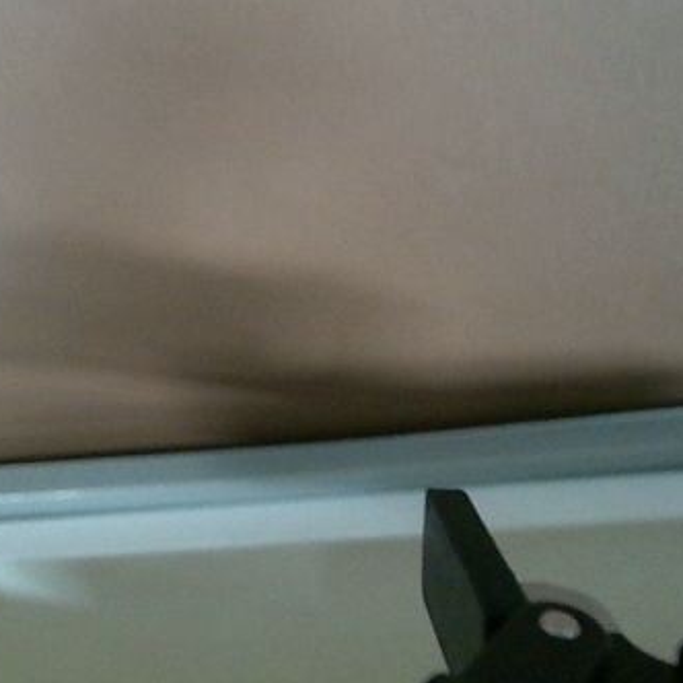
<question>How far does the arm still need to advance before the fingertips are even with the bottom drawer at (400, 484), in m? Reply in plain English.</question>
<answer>Along the tool axis, the bottom drawer at (400, 484) sits beyond the tool tip by 0.026 metres.</answer>
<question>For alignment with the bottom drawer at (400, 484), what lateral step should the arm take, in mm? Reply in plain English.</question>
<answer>With respect to the gripper tips, the lateral displacement of the bottom drawer at (400, 484) is 49 millimetres right.</answer>
